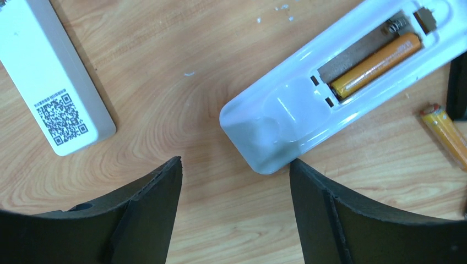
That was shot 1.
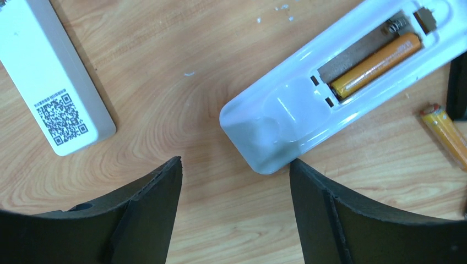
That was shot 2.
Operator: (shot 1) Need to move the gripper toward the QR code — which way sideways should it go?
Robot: left
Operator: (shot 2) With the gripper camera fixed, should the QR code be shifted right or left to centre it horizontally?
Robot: right
